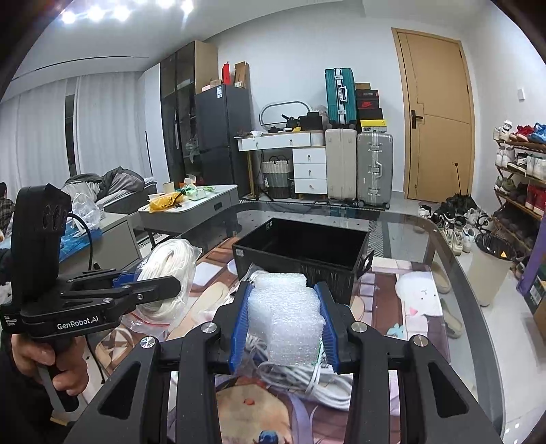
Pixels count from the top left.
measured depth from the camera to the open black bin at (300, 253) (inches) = 15
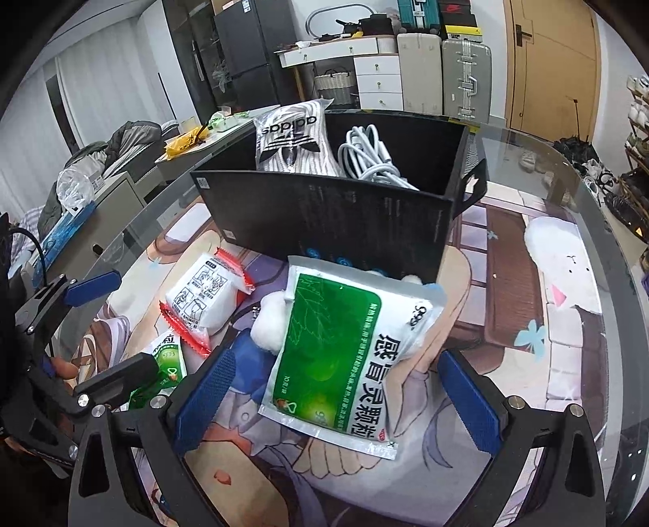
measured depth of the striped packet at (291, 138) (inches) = 6
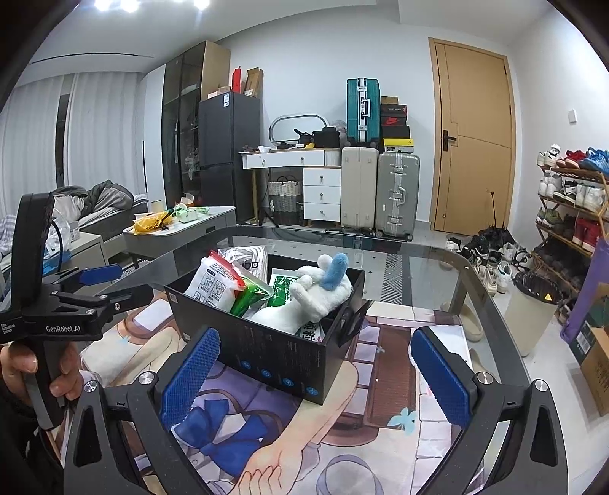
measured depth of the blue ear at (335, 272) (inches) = 7
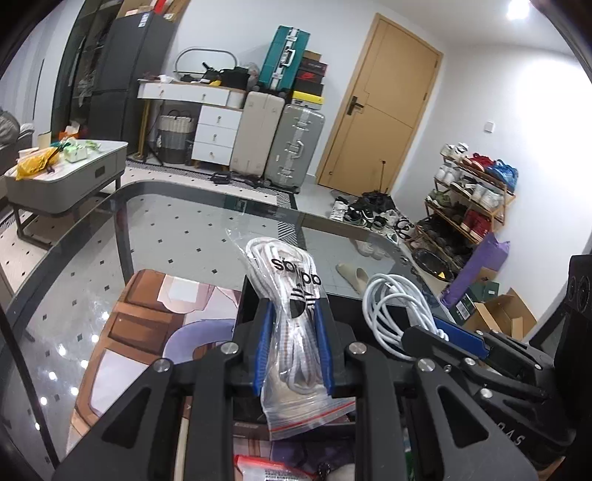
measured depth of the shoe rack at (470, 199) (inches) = 48
